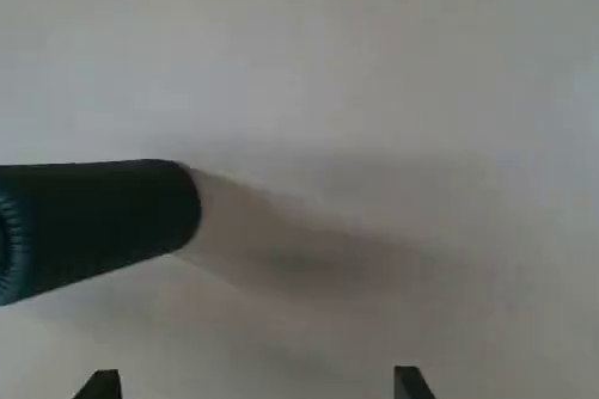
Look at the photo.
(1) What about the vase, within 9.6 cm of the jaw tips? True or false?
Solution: false
